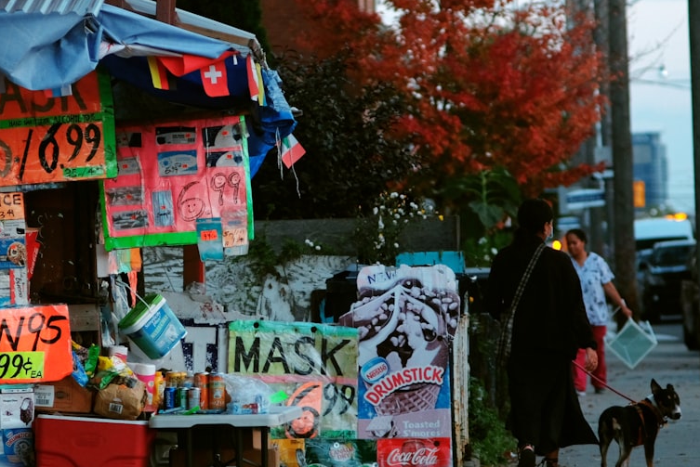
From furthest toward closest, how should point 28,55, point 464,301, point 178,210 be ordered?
point 464,301, point 178,210, point 28,55

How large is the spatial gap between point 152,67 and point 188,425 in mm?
1875

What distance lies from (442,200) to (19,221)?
81.5 feet

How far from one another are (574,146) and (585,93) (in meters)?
0.84

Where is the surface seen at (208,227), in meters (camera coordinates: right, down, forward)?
(-0.80, -0.03, 15.68)

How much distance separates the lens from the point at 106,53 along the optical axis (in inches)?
507

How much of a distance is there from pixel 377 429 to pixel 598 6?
39774 mm

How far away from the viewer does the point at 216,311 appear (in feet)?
58.7

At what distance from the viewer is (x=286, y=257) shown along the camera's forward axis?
20.9 meters

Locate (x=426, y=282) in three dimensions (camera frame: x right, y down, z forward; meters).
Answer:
(0.49, 0.32, 17.87)

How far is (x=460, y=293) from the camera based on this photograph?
19689 millimetres

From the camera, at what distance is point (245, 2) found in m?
36.2

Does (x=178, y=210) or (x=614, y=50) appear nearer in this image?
(x=178, y=210)

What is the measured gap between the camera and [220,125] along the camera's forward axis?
15.7 metres

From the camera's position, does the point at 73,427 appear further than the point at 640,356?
No

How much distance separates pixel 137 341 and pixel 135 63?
258cm

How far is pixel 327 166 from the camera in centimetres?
2628

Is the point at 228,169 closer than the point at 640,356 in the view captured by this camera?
Yes

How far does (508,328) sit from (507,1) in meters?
20.9

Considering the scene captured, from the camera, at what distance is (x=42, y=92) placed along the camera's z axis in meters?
14.4

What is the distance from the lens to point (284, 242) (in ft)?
69.0

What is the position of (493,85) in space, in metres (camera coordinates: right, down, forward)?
(2.00, -2.06, 38.75)

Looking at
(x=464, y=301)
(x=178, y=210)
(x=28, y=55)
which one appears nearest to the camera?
(x=28, y=55)
